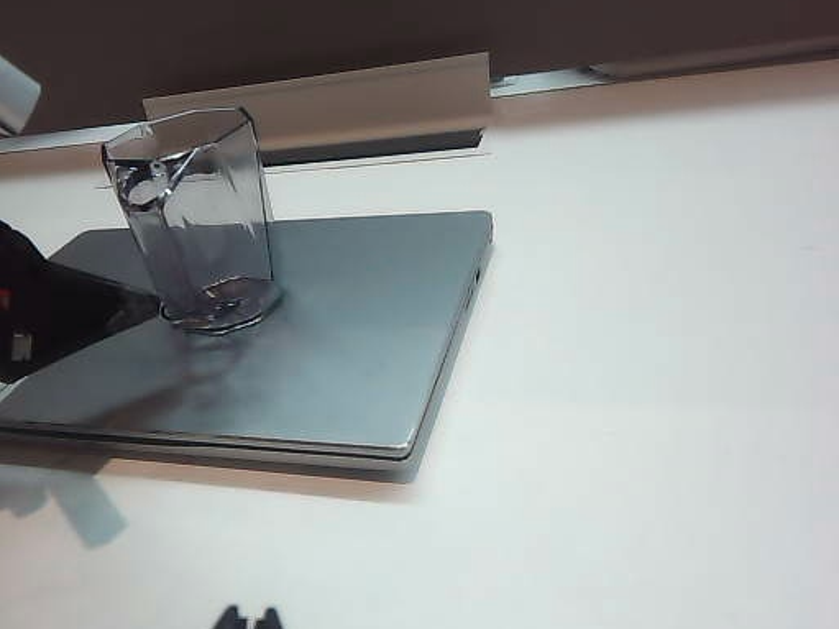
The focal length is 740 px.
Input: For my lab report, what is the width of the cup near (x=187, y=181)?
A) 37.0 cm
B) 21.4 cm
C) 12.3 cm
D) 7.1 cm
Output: D
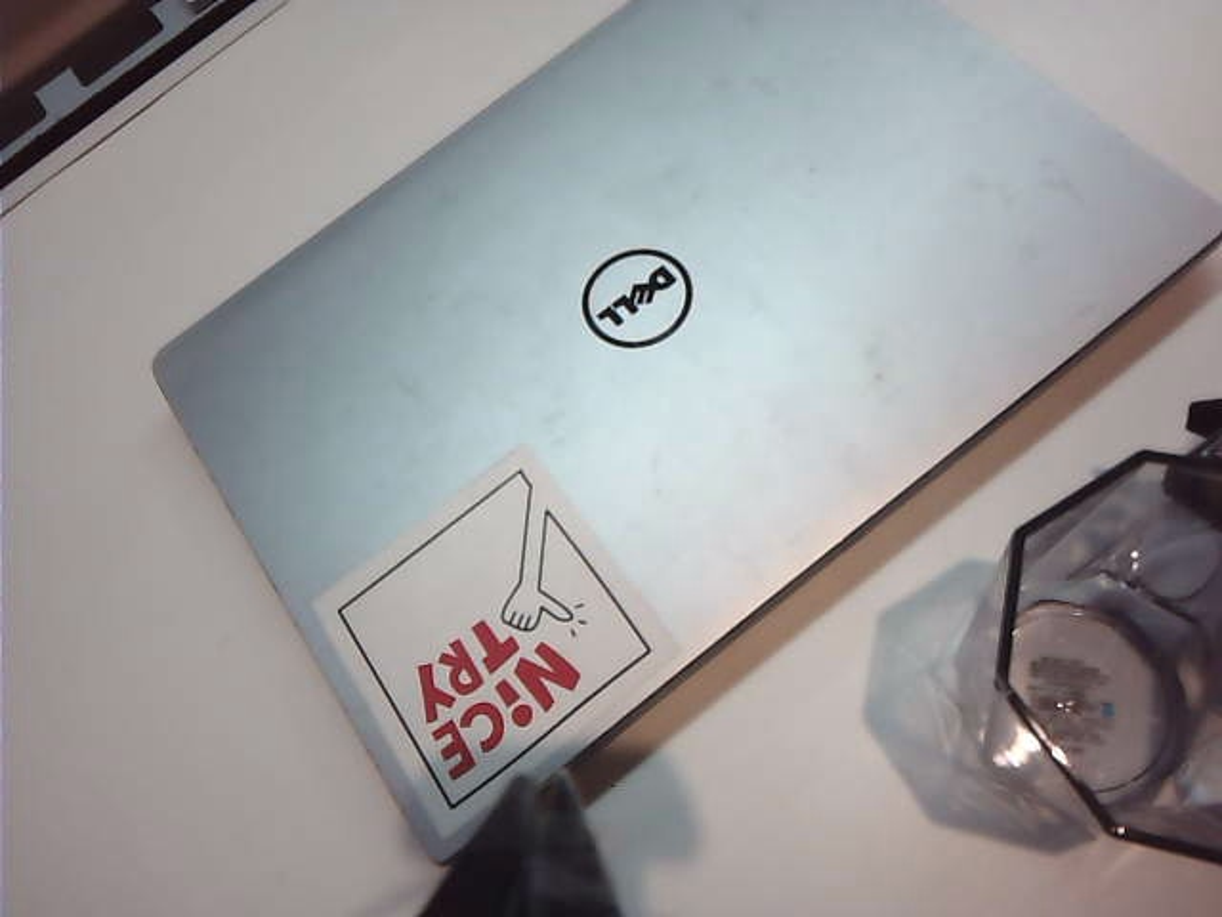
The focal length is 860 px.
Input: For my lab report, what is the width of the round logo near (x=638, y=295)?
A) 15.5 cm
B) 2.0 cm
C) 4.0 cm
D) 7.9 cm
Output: C
